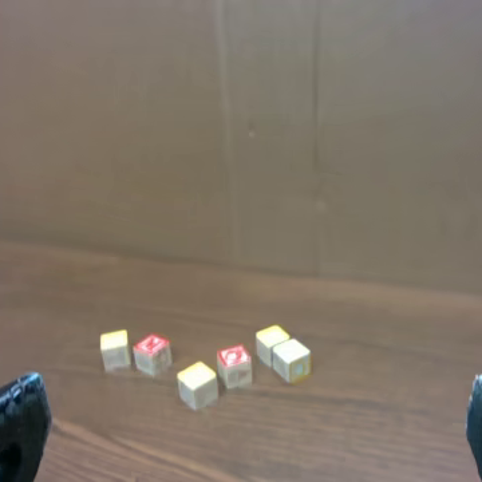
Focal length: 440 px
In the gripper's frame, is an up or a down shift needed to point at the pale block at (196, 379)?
Go down.
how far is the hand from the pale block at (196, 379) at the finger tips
Around 0.363 m to the pale block at (196, 379).
